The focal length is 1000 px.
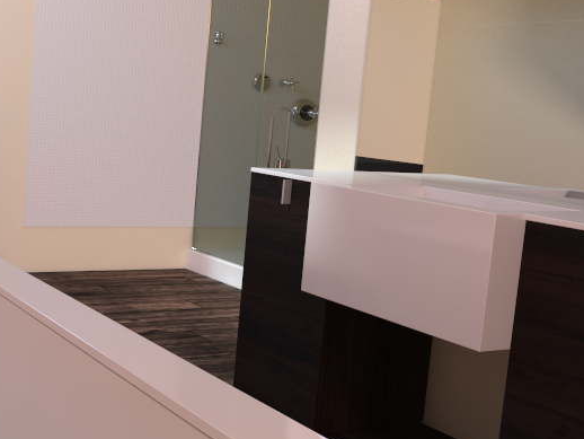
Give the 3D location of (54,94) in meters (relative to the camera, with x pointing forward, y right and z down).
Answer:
(5.52, -1.32, -0.70)

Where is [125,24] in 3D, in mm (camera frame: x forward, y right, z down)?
(5697, -953, -1117)

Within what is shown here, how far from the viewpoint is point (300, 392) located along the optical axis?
2.58 meters

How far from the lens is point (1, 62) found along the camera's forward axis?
17.5ft

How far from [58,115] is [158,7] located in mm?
877

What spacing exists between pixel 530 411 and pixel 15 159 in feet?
13.5

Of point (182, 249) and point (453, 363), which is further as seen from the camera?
point (182, 249)

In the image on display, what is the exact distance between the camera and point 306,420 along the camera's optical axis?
2.56m

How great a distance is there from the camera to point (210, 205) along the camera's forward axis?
234 inches

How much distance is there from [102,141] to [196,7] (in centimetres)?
99

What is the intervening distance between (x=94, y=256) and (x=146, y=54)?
3.98 ft

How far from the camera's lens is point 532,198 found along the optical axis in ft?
7.81

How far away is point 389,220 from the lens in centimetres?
215

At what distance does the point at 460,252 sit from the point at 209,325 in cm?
277

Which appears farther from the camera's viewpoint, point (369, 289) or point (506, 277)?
point (369, 289)

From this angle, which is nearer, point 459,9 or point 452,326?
point 452,326

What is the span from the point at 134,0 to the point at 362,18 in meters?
3.01

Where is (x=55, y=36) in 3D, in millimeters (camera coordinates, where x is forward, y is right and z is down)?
(5480, -1305, -1009)

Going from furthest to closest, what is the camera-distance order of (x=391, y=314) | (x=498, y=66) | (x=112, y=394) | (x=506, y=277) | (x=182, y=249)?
(x=182, y=249) → (x=498, y=66) → (x=391, y=314) → (x=506, y=277) → (x=112, y=394)

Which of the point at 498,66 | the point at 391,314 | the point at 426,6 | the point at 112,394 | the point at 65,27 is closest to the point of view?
the point at 112,394

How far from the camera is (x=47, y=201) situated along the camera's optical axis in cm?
559

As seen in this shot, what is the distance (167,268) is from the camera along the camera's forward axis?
19.9 ft

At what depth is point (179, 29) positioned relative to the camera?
19.3 ft
